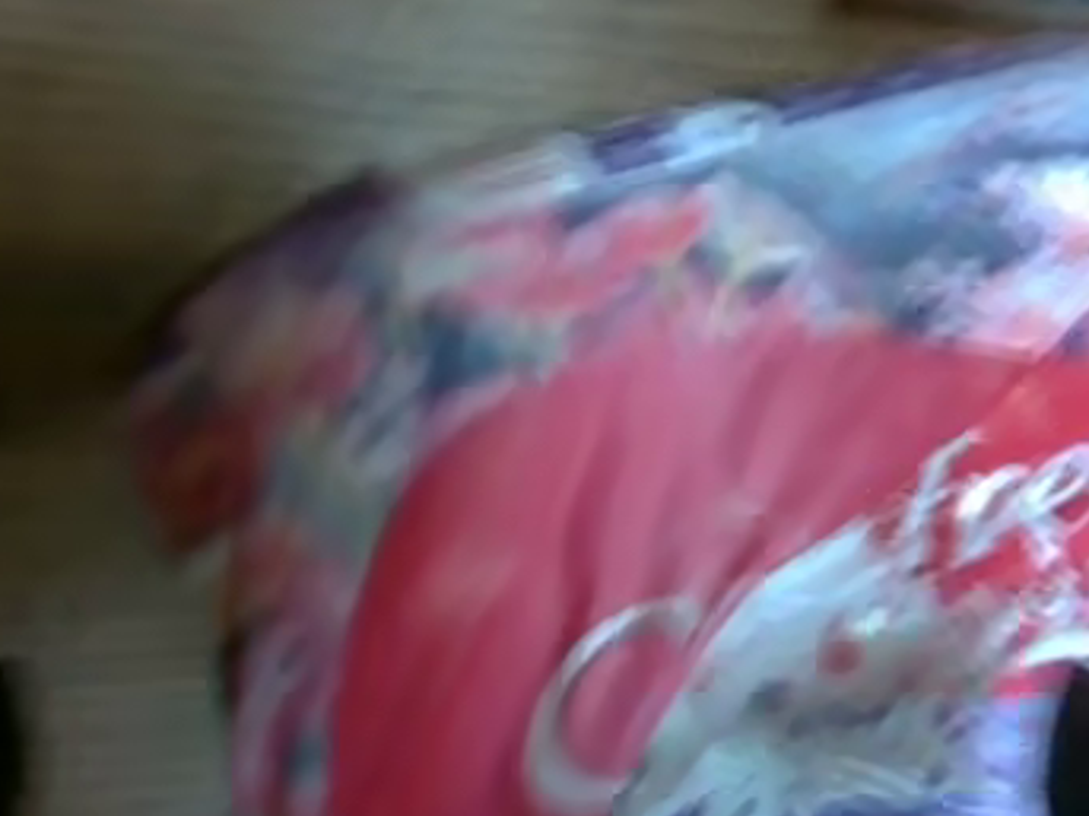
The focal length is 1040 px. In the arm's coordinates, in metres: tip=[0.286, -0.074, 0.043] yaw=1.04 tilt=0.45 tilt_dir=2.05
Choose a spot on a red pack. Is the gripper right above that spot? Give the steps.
Red pack: at (830, 576)
Spot straight below the gripper: (503, 716)
Error right in the picture ≈ 0.030 m
Error up in the picture ≈ 0.013 m
Picture right, in the arm's axes = (cos(yaw), sin(yaw)) = (cos(1.04), sin(1.04)) = (0.506, 0.862)
Picture up, in the arm's axes = (-sin(yaw), cos(yaw)) = (-0.862, 0.506)
Move = error right × picture right + error up × picture up = 0.030 × (0.506, 0.862) + 0.013 × (-0.862, 0.506) = (0.004, 0.032) m
Target = tip + move = (0.286, -0.074) + (0.004, 0.032) = (0.290, -0.042) m
Distance to move = √(0.004² + 0.032²) = 0.032 m
Lined up (within 0.02 m)? 0.032 ≥ 0.02, so no
